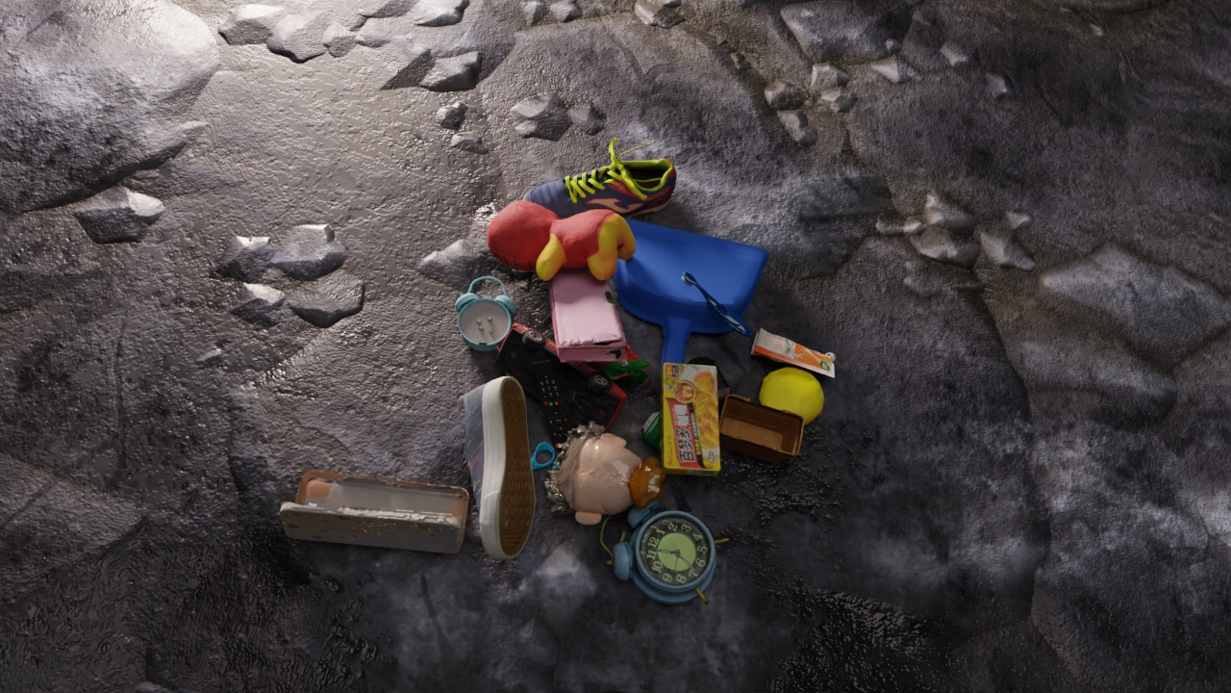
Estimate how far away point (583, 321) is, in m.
1.201
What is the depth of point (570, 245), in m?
1.225
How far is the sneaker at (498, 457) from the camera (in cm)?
114.1
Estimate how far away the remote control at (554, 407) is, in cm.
118.7
